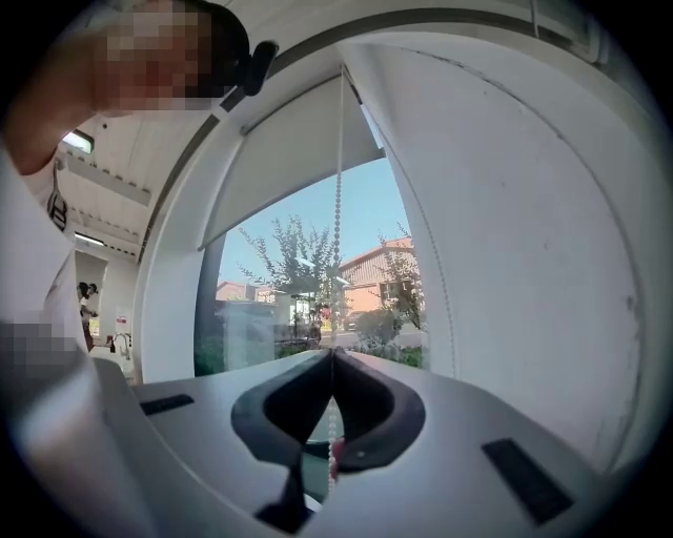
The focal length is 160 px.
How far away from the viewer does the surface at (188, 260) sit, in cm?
About 51.8 centimeters.

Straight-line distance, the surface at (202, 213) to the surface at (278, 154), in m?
About 0.463 meters.

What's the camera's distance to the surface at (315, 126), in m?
About 0.407 meters.

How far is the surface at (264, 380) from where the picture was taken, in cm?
About 6.4 centimeters.

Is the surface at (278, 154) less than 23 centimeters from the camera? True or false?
False.

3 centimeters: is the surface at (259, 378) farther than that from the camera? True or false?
True.

